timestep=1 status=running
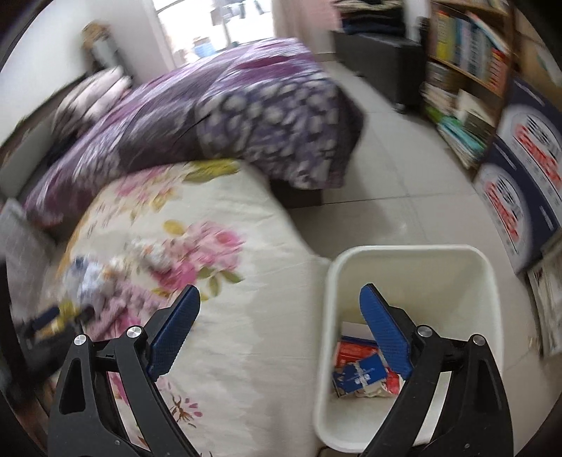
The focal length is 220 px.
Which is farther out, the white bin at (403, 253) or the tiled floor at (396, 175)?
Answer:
tiled floor
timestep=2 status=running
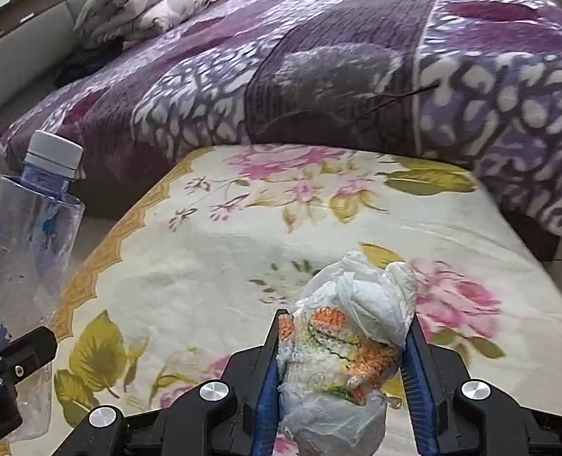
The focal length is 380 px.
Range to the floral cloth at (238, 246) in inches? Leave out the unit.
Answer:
16.0
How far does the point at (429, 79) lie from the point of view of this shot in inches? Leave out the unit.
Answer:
16.8
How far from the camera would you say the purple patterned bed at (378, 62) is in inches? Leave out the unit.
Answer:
18.3
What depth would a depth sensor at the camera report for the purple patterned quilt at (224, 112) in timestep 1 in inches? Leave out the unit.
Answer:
14.8
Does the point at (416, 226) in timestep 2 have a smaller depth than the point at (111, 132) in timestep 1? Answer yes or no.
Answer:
Yes.
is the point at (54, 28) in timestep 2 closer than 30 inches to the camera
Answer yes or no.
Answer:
No.
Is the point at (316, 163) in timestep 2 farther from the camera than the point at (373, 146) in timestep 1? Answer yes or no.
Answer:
No.
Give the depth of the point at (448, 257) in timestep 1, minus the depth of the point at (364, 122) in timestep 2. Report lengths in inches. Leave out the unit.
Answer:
-10.7
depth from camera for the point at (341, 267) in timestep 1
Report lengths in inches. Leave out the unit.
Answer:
8.8
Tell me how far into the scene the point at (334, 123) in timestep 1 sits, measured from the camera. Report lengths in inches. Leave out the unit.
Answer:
15.2
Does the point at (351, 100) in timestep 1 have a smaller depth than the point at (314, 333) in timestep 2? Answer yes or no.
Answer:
No.
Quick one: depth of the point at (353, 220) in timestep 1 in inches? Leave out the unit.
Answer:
22.4
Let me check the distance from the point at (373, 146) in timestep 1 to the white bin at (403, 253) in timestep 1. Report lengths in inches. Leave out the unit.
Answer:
26.2
